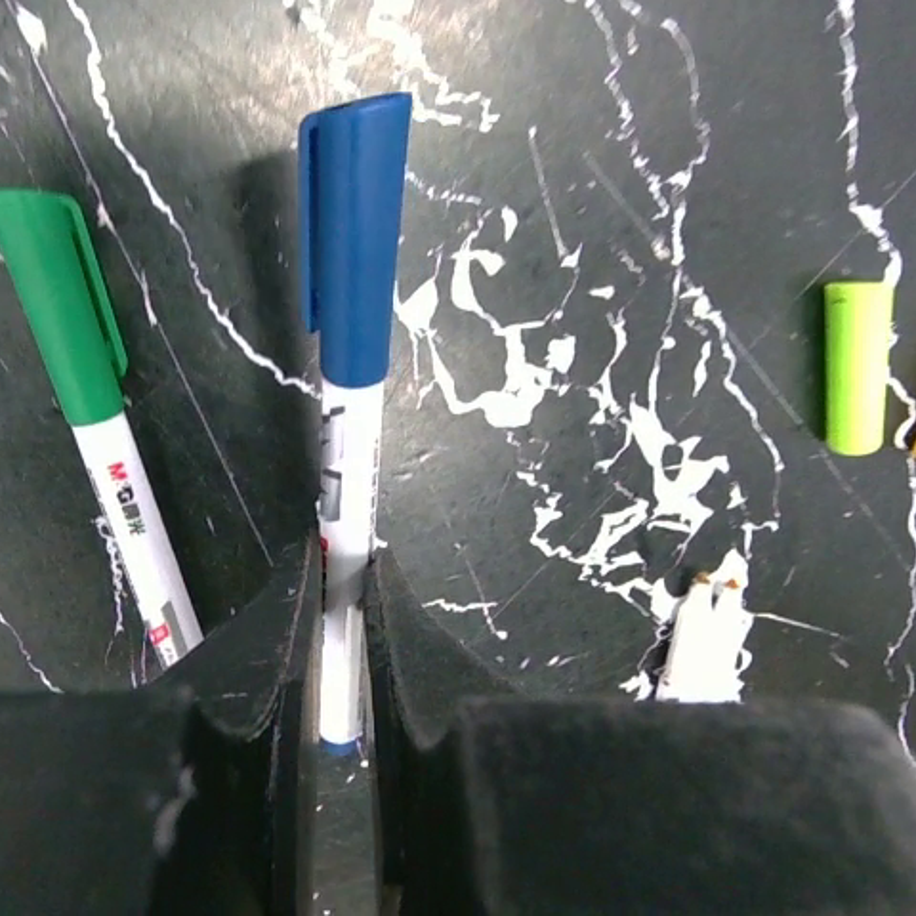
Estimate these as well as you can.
(1) Let's figure out how wide the blue cap seen at x=352, y=144 is. Report lengths in mm. Just the number.
Solution: 15
(2) How long is the blue cap seen at x=352, y=144 in actual size? Report lengths in mm. Just the number.
Solution: 40
(3) Tell me the distance between the camera and the white pen seen at x=37, y=228. Report lengths in mm. Just the number.
Solution: 122
(4) Range to the blue cap seen at x=352, y=144? Report lengths in mm. Just the number.
Solution: 94
